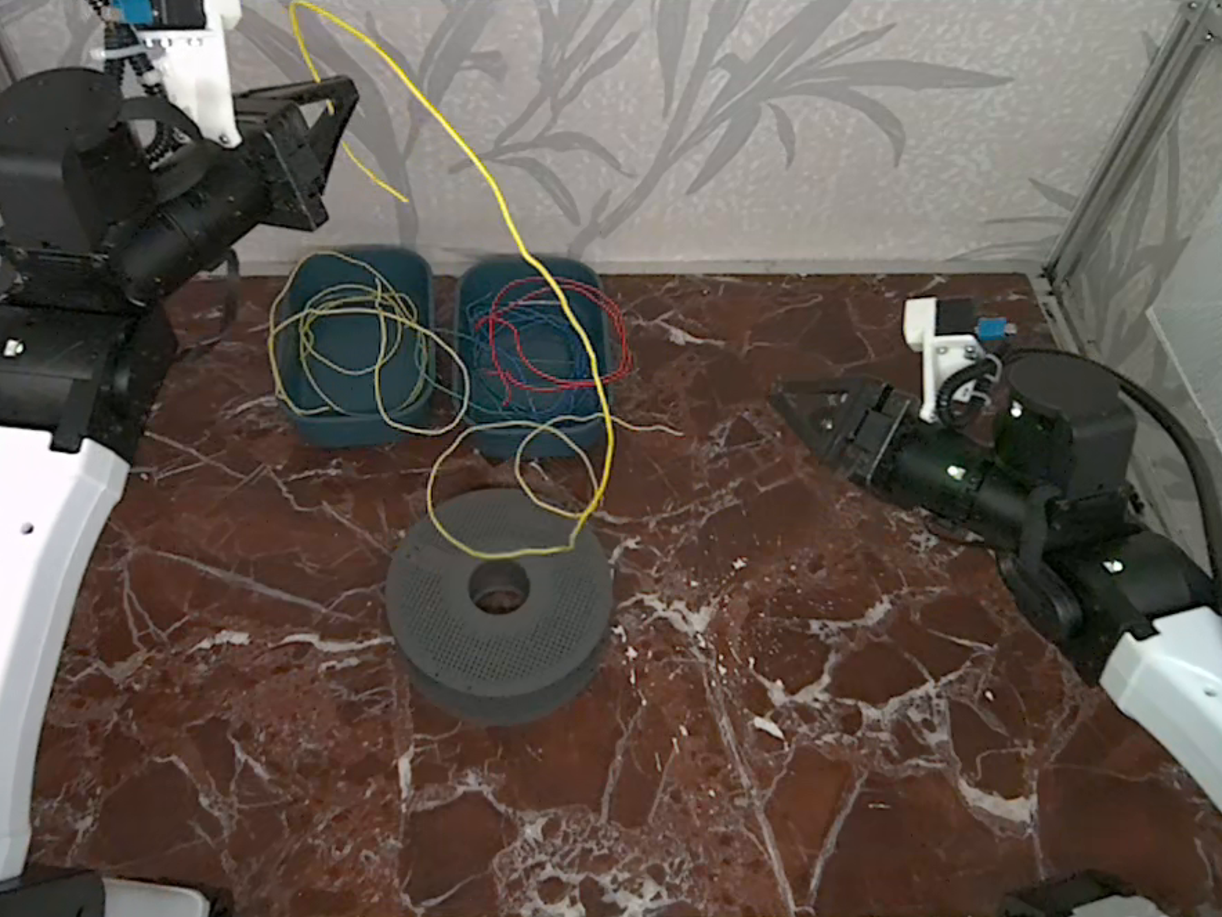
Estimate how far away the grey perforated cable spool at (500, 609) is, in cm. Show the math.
Physical size ≈ 19.1 cm
Edges: (390, 609), (610, 609)
Size in pixels = 610 - 390 = 220 px
Focal length ≈ 1020 px
Depth = focal length × physical size / size in pixels = 1020 × 19.1 / 220 = 88.6 cm
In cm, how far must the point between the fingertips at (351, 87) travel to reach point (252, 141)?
10.7
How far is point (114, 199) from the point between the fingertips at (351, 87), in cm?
19.7
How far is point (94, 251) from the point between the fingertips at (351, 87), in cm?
21.4
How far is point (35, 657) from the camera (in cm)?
43.0
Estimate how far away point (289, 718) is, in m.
0.891
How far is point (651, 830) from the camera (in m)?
0.832
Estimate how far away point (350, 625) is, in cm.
95.0
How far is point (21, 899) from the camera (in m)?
0.401
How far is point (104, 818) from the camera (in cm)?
83.7
